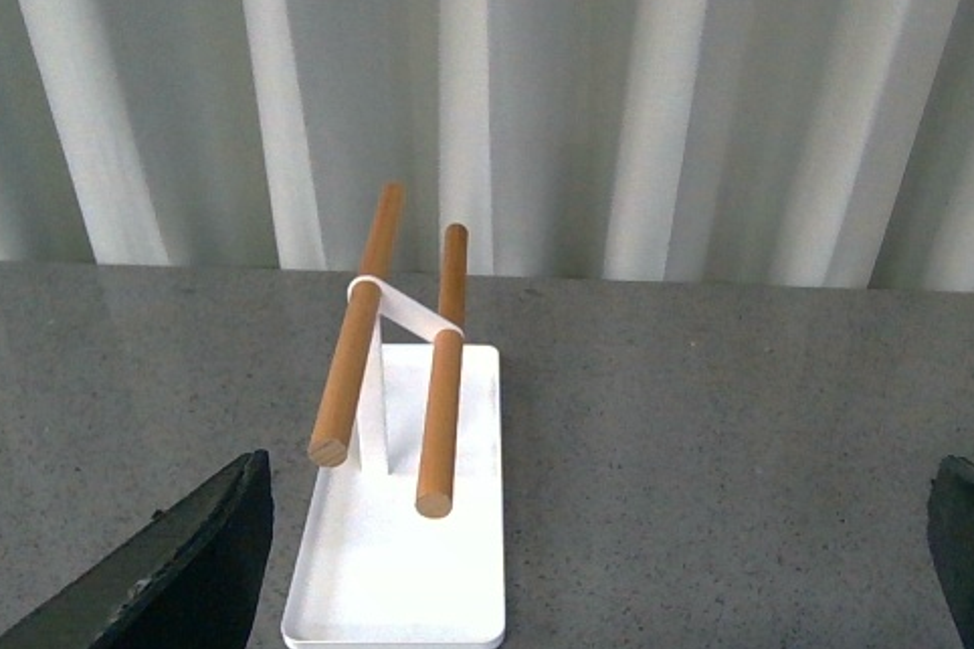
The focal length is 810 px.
- you're the gripper. is the white tray seen at (x=388, y=579) less than 29 inches from your fingertips? (yes/no)
- Yes.
